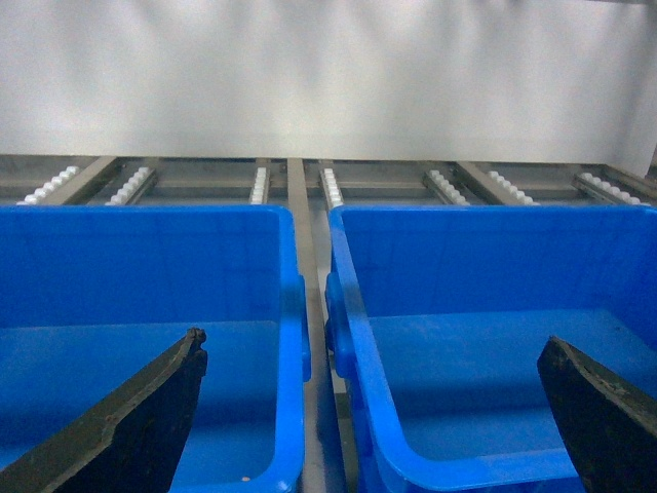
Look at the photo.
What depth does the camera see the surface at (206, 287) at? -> 48.1 centimetres
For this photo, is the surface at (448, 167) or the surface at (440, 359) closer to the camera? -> The surface at (440, 359)
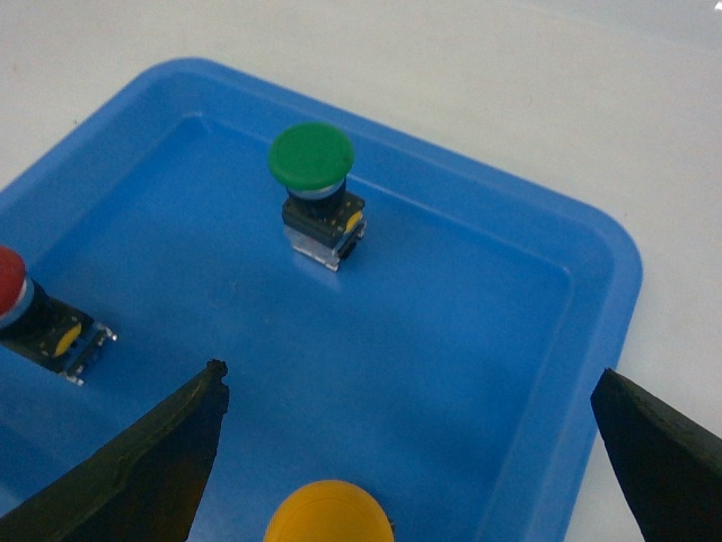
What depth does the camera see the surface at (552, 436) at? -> 19.1 centimetres
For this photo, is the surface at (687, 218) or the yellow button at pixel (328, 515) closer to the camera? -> The yellow button at pixel (328, 515)
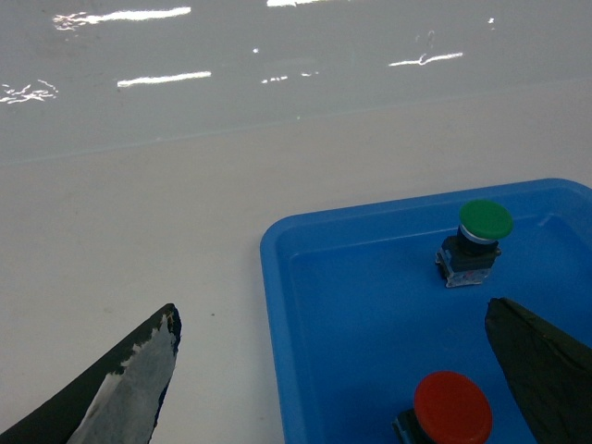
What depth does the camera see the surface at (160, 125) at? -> 49.8 centimetres
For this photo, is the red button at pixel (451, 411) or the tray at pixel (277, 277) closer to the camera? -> The red button
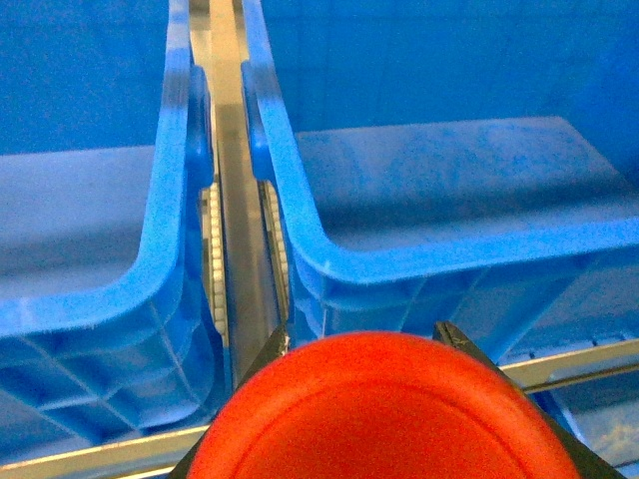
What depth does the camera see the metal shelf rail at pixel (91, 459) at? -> 24.6 centimetres
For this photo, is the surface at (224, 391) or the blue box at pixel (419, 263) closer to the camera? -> The blue box at pixel (419, 263)
